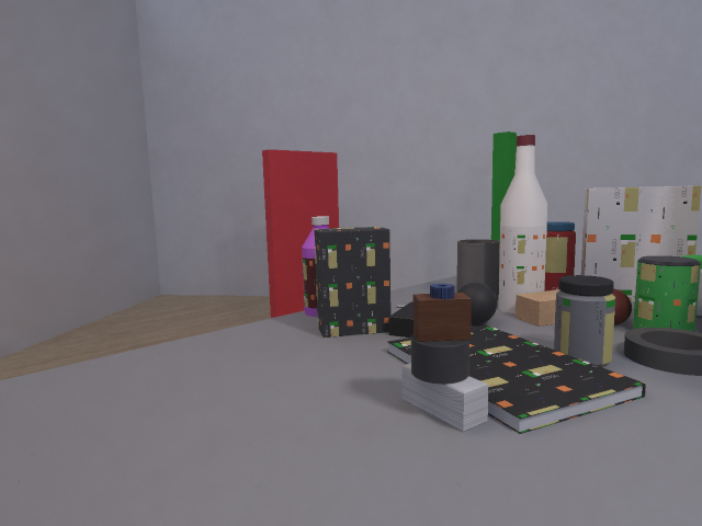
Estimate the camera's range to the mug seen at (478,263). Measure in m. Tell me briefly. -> It's 0.886 m away.
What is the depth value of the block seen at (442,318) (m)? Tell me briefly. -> Roughly 0.437 m.
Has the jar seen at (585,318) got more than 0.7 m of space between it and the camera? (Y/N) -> N.
